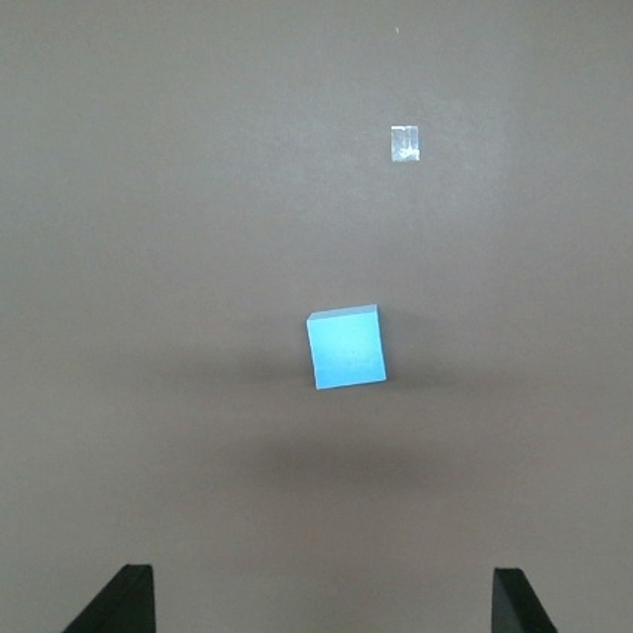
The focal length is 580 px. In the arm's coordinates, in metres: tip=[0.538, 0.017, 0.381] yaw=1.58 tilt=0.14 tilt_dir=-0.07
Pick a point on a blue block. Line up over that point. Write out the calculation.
Blue block: pixel (347, 347)
Where the gripper would land: (353, 348)
Offset right in the image ≈ -0.005 m
Offset up in the image ≈ 0.001 m
Image right, in the arm's axes = (cos(yaw), sin(yaw)) = (cos(1.58), sin(1.58)) = (-0.009, 1.000)
Image up, in the arm's axes = (-sin(yaw), cos(yaw)) = (-1.000, -0.009)
Move = offset right × image right + offset up × image up = -0.005 × (-0.009, 1.000) + 0.001 × (-1.000, -0.009) = (-0.001, -0.005) m
Target = tip + move = (0.538, 0.017) + (-0.001, -0.005) = (0.537, 0.012) m
Distance to move = √((-0.001)² + (-0.005)²) = 0.005 m
Already lined up (within 0.02 m)? 0.005 < 0.02, so yes
